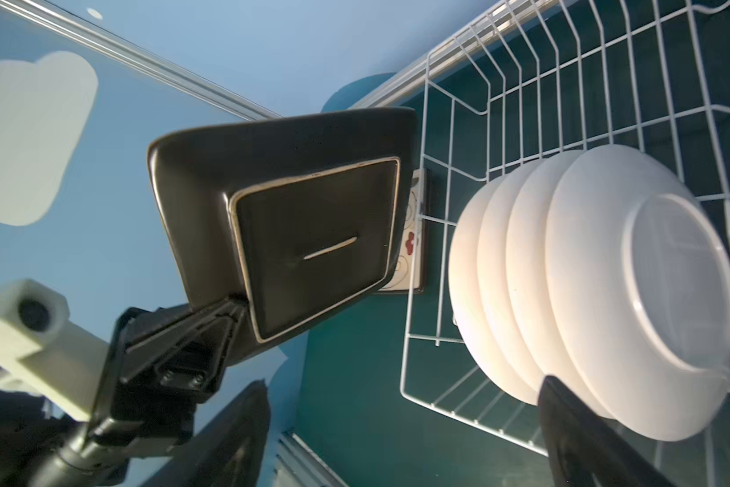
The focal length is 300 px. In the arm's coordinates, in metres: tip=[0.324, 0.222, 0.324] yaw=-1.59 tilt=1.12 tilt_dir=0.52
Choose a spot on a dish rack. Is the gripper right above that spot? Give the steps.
Dish rack: pixel (671, 67)
Spot straight below the gripper: (570, 374)
Error right in the image ≈ 0.114 m
Error up in the image ≈ 0.270 m
Image right, in the arm's axes = (cos(yaw), sin(yaw)) = (cos(-1.59), sin(-1.59)) = (-0.019, -1.000)
Image up, in the arm's axes = (-sin(yaw), cos(yaw)) = (1.000, -0.019)
Move = error right × image right + error up × image up = 0.114 × (-0.019, -1.000) + 0.270 × (1.000, -0.019) = (0.268, -0.119) m
Target = tip + move = (0.324, 0.222) + (0.268, -0.119) = (0.592, 0.103) m
Distance to move = √(0.268² + (-0.119)²) = 0.293 m
Lined up (within 0.02 m)? 0.293 ≥ 0.02, so no
